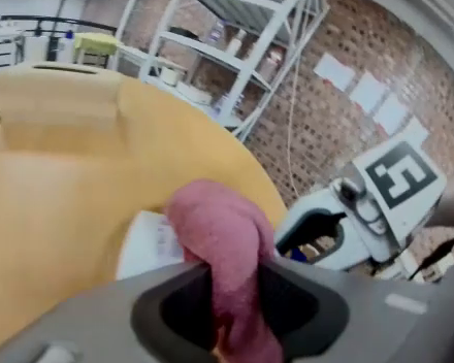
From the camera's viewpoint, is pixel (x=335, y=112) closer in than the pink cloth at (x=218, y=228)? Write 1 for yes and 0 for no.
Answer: 0
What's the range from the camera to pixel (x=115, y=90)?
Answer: Approximately 21.4 centimeters.
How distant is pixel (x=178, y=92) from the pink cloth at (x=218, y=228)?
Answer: Approximately 133.2 centimeters.
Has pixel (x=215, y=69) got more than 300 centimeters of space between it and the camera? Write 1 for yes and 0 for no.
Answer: 0
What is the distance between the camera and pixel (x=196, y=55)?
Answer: Approximately 145.6 centimeters.
